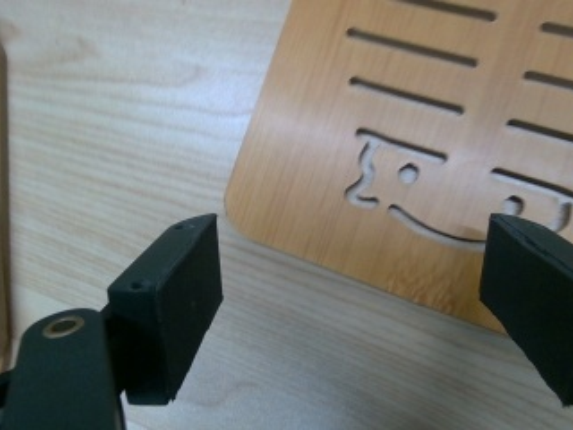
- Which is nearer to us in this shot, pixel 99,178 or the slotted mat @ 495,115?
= slotted mat @ 495,115
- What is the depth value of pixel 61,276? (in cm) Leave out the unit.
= 15.2
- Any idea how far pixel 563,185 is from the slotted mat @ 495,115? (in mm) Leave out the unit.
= 28
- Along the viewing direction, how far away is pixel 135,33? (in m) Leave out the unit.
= 0.149
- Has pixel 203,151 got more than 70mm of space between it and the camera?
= yes
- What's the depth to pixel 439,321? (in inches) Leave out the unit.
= 4.5
